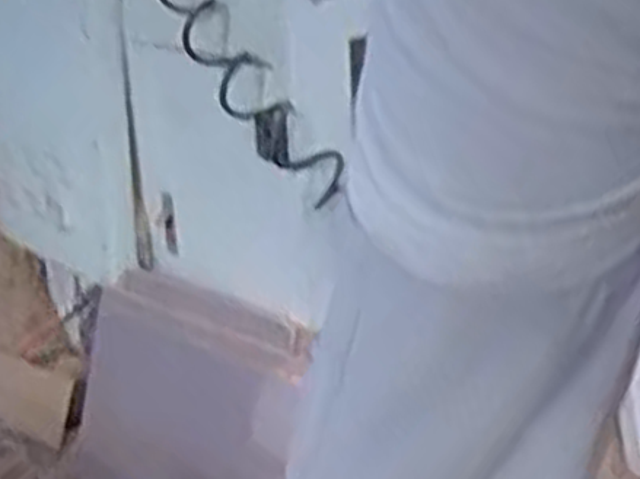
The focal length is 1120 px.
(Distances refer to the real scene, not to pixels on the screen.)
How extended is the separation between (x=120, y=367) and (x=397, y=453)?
1.196 meters

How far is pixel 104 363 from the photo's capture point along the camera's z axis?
4.803ft

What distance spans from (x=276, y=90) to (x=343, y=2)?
12.2 cm

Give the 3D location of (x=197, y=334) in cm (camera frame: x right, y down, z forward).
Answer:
(-16.6, 12.9, 151.2)

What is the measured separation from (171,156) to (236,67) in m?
0.324

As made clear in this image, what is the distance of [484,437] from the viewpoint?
11.97 inches

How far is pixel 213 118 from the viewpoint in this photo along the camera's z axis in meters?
1.536

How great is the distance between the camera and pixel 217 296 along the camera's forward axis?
1.518 meters

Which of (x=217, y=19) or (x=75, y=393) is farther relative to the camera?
(x=75, y=393)

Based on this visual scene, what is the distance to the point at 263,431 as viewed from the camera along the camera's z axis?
1.370m

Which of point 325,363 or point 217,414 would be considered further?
point 217,414

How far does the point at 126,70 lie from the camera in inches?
62.31

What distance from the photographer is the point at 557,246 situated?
0.276 meters

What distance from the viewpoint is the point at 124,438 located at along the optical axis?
1457mm

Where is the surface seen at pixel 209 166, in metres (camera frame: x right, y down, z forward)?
(-0.152, -0.100, 1.537)

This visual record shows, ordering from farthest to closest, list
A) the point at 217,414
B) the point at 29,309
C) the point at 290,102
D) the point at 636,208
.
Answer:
the point at 29,309 → the point at 217,414 → the point at 290,102 → the point at 636,208

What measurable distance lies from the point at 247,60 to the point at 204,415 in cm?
50.3

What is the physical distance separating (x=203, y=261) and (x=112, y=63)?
0.313 m

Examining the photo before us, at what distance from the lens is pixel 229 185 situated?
152.6 cm

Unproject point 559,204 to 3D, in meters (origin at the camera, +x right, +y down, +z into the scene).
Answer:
(0.057, -0.008, 0.268)

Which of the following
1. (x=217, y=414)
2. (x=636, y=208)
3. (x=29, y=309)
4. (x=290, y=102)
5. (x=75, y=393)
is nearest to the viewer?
(x=636, y=208)

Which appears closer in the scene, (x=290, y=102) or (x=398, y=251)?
(x=398, y=251)

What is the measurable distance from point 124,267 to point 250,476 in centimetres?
33.6
